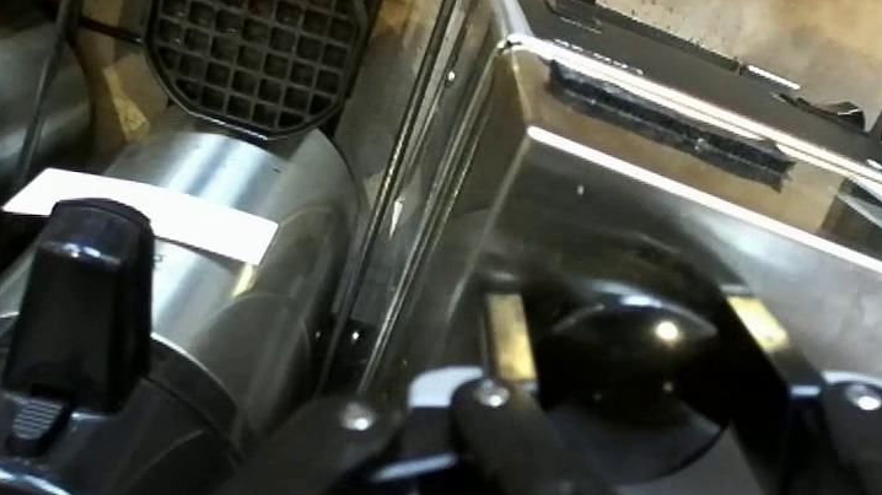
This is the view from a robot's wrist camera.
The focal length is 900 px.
With fingers that open to 7 cm, is the raised black lever at [79, 305] too wide for the gripper to close around it? Yes or no? No.
Taking the round black knob at [632, 361] as the reference, is the raised black lever at [79, 305] closer or farther from the camera's point of view? farther
Would a person carrying the round black knob at [632, 361] over to the raised black lever at [79, 305] have to move it toward the right or the left side of the photo? left
